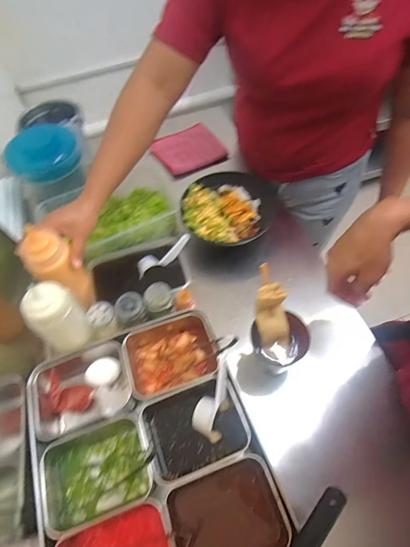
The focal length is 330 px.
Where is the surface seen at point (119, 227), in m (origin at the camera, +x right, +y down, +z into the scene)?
(-0.169, -0.091, 0.653)

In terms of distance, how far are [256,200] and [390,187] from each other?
1.237 feet

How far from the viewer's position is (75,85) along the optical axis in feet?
4.546

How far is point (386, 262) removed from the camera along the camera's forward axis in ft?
1.284

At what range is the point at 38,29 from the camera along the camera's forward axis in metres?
1.175

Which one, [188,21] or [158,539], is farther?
[188,21]

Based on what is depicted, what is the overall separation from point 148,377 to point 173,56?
511 millimetres

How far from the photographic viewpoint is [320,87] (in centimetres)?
53.6

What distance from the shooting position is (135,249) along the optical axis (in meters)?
0.628

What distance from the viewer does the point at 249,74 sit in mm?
575

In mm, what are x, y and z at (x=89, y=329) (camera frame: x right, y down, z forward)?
(-171, 82, 489)

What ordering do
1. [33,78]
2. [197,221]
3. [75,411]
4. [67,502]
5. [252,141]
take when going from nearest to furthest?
[67,502], [75,411], [197,221], [252,141], [33,78]

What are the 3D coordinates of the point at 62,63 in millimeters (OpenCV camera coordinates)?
(-560, -823, 1296)

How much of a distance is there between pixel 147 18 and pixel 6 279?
2.790 feet

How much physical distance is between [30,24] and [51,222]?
43.26 inches

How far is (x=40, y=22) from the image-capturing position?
1153 millimetres

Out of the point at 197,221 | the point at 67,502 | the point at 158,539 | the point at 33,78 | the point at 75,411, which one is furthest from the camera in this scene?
the point at 33,78

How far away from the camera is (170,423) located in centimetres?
48.7

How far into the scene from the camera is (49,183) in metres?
0.634

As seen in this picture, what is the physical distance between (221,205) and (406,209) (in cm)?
34.9

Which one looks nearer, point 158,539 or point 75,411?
point 158,539

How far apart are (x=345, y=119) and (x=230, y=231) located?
0.287 meters

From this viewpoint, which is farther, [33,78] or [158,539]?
[33,78]
